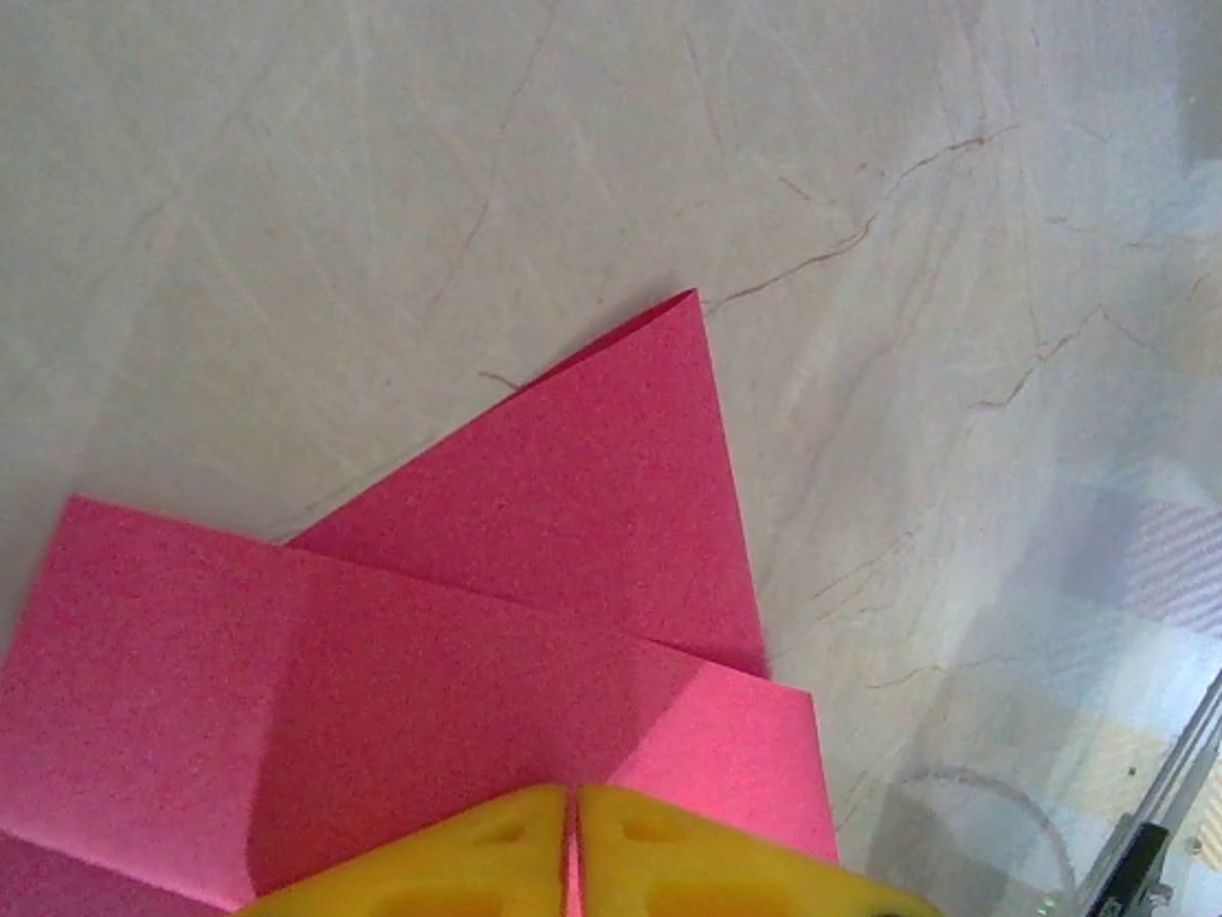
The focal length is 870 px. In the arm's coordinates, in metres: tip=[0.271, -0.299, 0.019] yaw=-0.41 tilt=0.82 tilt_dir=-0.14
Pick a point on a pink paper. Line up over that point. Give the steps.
Pink paper: pixel (583, 502)
Where the gripper would land: (551, 819)
Offset right in the picture ≈ 0.002 m
Offset up in the picture ≈ 0.036 m
Picture right, in the arm's axes = (cos(yaw), sin(yaw)) = (cos(-0.41), sin(-0.41)) = (0.917, -0.399)
Picture up, in the arm's axes = (-sin(yaw), cos(yaw)) = (0.399, 0.917)
Move = offset right * picture right + offset up * picture up = 0.002 * (0.917, -0.399) + 0.036 * (0.399, 0.917) = (0.016, 0.032) m
New position = tip + move = (0.271, -0.299) + (0.016, 0.032) = (0.287, -0.267) m
Length of the move = sqrt(0.016^2 + 0.032^2) = 0.036 m
Lined up before the move (within 0.02 m)? 0.036 >= 0.02, so no
